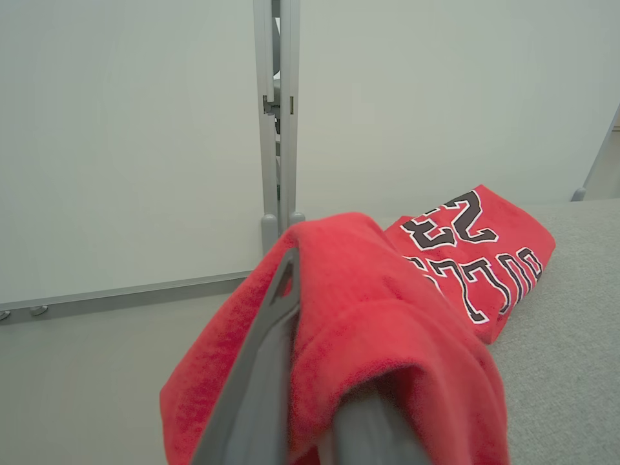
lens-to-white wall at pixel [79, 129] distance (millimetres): 542
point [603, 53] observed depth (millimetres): 738
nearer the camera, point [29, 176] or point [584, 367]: point [584, 367]
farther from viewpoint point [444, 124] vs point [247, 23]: point [444, 124]
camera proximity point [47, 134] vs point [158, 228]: point [47, 134]
